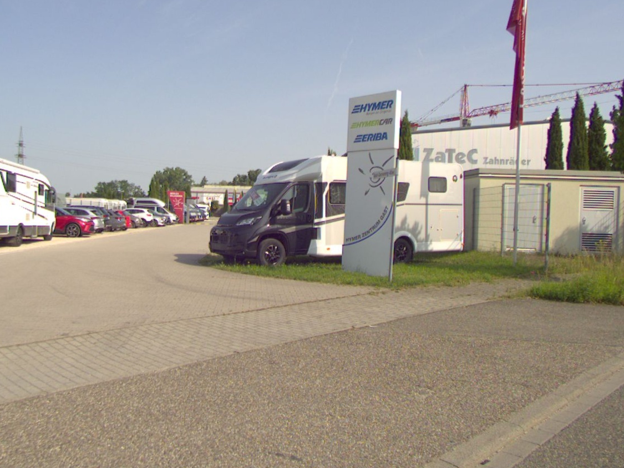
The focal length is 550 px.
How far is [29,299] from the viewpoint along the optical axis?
24.4 ft

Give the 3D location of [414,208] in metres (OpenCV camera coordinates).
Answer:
(2.68, -0.66, 15.54)

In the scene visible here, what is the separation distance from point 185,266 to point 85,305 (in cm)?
530

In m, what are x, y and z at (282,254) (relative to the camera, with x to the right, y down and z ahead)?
(-0.73, 0.47, 13.18)

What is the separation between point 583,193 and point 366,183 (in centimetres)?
1015

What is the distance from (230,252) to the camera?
13044 mm

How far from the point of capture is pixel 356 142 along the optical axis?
13071 mm

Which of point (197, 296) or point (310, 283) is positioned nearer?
point (197, 296)

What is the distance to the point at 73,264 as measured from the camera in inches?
470

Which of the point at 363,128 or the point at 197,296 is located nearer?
the point at 197,296

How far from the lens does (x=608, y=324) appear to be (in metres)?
8.35

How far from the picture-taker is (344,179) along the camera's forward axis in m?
14.1

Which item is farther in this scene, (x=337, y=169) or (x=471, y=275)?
(x=337, y=169)

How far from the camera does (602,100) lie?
34189 mm

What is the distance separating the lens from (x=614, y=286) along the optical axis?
10.8 m

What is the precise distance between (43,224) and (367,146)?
1436cm

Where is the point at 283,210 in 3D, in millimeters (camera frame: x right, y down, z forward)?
(-698, -530, 12955)

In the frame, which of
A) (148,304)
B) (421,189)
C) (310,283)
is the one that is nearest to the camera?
(148,304)

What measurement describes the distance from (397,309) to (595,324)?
2.58 meters

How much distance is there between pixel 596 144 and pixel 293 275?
92.5 feet

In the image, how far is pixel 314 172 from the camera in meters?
13.6

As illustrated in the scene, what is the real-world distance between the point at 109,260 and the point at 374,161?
6678 millimetres

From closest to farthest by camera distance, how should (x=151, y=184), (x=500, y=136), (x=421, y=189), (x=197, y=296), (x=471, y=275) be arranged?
(x=197, y=296), (x=471, y=275), (x=421, y=189), (x=500, y=136), (x=151, y=184)
